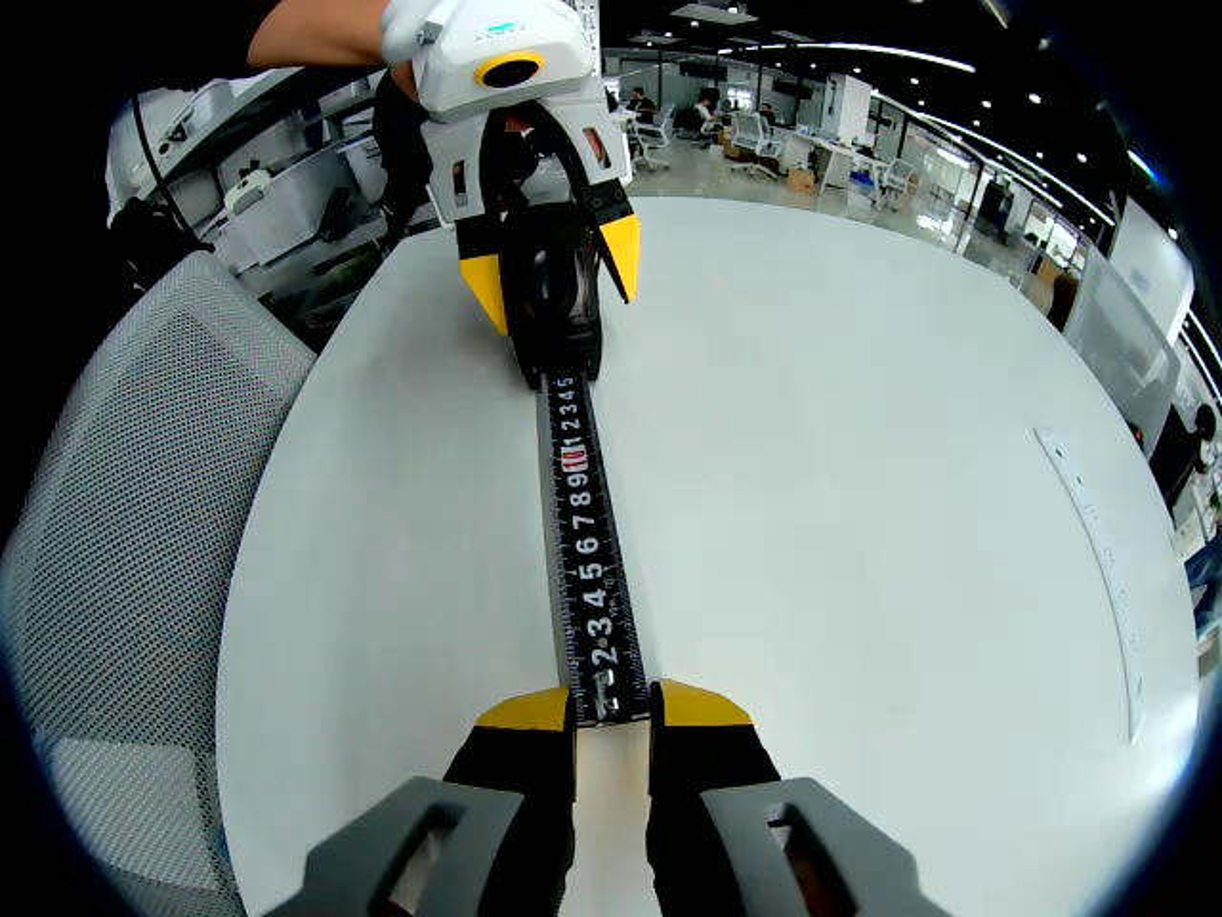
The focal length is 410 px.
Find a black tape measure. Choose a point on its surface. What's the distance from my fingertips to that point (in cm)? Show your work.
Where the fingertips would meet: at (625, 672), depth: about 12.5 cm
Black tape measure: at (608, 686), depth: about 10.8 cm
Ahead = object depth - fingertip depth = 10.8 - 12.5 = -1.7 cm
Right of the fingertips: about -0.6 cm
Down from the fingertips: about -0.3 cm
Total distance = sqrt(ahead^2 + right^2 + down^2) = sqrt((-1.7)^2 + (-0.6)^2 + (-0.3)^2) = 1.8 cm
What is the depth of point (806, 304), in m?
0.254
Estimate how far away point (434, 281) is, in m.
0.301
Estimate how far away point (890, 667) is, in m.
0.120
